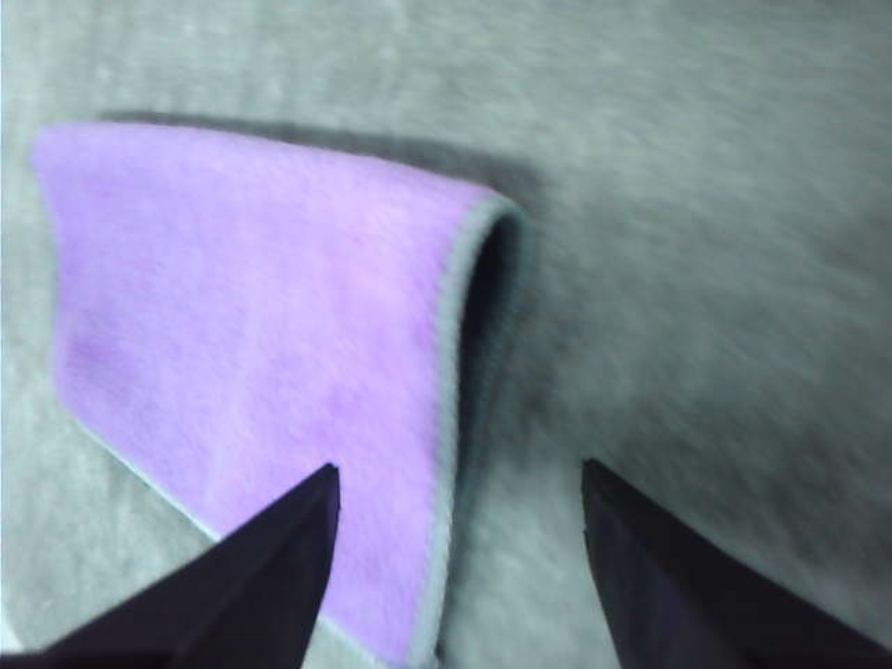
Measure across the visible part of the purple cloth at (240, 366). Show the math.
Physical size ≈ 12.1 cm
Edge pixels: (211, 533), (279, 143)
Apparent size = √((279 − 211)² + (533 − 143)²) = 396 px
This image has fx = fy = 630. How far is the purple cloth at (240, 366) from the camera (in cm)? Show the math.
Depth = focal length × physical size / apparent size = 630 × 12.1 / 396 = 19.2 cm
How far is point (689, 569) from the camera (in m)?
0.083
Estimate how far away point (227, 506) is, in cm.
19.3
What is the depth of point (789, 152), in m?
0.106
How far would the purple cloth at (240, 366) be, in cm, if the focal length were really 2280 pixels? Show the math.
Depth = focal length × physical size / apparent size = 2280 × 12.1 / 396 = 69.7 cm
